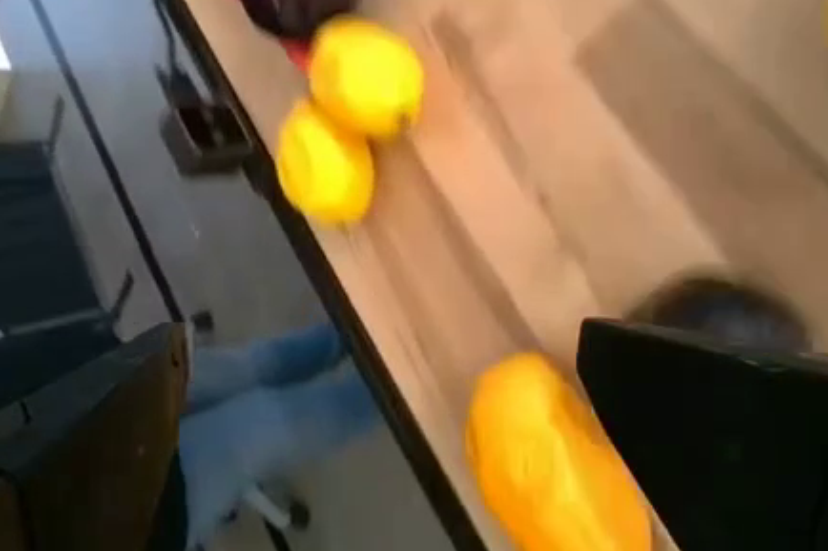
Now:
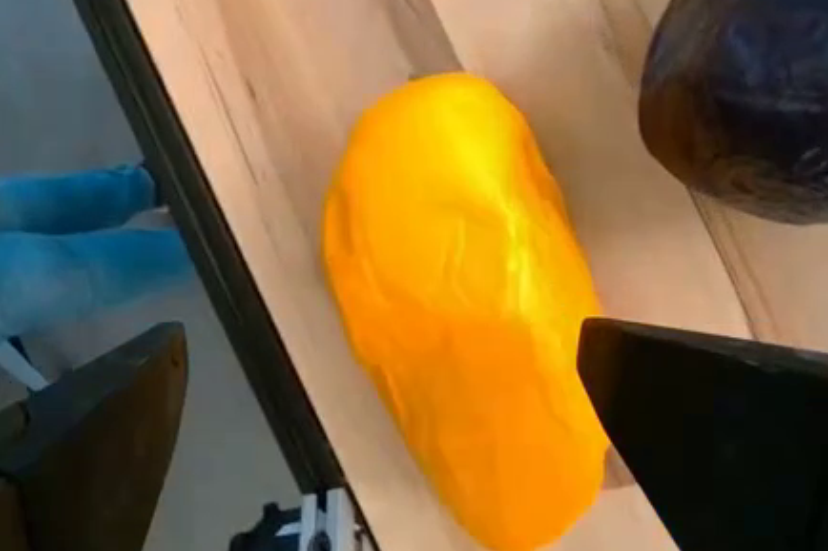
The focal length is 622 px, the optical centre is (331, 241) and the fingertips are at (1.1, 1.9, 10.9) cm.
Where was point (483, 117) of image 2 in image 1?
[543, 383]
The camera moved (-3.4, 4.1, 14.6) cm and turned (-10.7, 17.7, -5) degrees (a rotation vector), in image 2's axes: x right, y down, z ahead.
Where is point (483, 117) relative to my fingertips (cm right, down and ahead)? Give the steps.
Same point in image 1: (543, 383)
Lens distortion: small
Without the rotation = (543, 383) rotated by (10.7, -17.7, 5) degrees = (333, 268)
Shift in y = 268 - 117 = 151 px
Pixels from centre = 268 - 241 = 27 px
Depth = (focal length * move down - pixels from centre * move ahead) / shift = (622 * 4.1 - 27 * 14.6) / 151 = (2550.2 - 394.2) / 151 = 2156 / 151 = 14.3 cm
Right of the camera = (x - centre x) * depth / focal length = (483 - 331) * 14.3 / 622 = 3.5 cm
Down from the camera = (y - centre y) * depth / focal length = (117 - 241) * 14.3 / 622 = -2.9 cm
Offset = (right, down, depth) - fingertips = (3.5, -2.9, 14.3) - (1.1, 1.9, 10.9) = (2.4, -4.8, 3.4) cm
Is that point where the fingertips would close? no
